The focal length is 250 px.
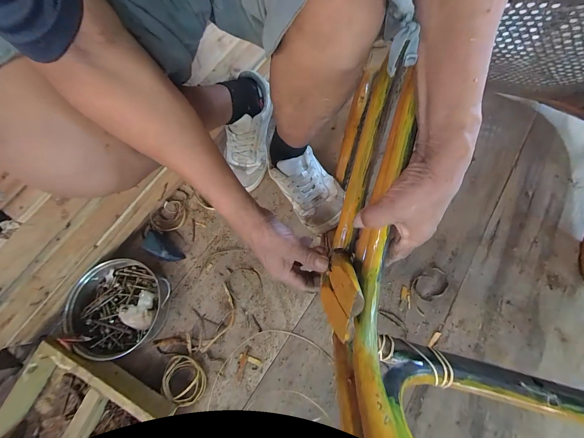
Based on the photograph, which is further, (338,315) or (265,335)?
(265,335)

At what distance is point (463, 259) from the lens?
52.4 cm

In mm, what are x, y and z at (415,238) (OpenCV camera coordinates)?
(125, 20, 257)

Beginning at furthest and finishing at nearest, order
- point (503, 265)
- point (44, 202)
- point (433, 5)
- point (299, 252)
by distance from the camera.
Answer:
1. point (503, 265)
2. point (44, 202)
3. point (299, 252)
4. point (433, 5)

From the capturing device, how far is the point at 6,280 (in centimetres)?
37.5

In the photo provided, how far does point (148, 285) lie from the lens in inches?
20.61

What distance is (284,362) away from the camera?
0.48 m

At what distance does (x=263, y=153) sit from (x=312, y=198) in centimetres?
17.8

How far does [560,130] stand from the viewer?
23.95 inches

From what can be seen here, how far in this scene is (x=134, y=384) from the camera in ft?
1.50

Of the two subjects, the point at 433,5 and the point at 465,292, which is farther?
the point at 465,292

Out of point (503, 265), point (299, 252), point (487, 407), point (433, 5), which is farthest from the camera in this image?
point (503, 265)

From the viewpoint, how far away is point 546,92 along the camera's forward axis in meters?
0.56

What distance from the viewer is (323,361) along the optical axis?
0.47 m

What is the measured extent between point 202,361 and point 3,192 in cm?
40.0

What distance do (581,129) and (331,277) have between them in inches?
29.67

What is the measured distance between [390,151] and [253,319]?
0.40 m

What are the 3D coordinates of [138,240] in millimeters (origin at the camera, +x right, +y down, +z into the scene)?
(-340, 47, 561)

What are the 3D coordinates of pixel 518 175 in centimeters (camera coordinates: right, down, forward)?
(50.8, -9.7, 56.9)

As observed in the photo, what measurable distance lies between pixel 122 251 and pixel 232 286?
9.50 inches

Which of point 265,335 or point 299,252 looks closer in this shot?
point 299,252

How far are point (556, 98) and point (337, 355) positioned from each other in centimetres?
74.8

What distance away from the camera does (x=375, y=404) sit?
0.578 ft
